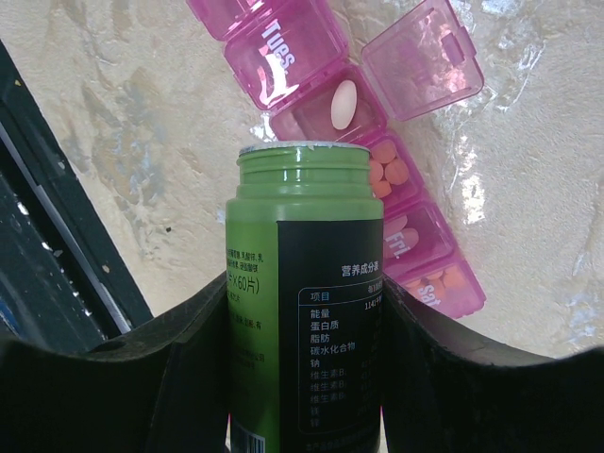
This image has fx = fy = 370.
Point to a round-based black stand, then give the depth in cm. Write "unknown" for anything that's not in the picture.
unknown
Estimate the actual length of the white pill. (in cm) Tell me briefly. Write "unknown" for anything that's not in the picture.
About 1.9 cm, I think.
Point to the organiser, then give the depth in cm. Write "unknown" for anything that's not in the picture.
(284, 52), 12.8 cm
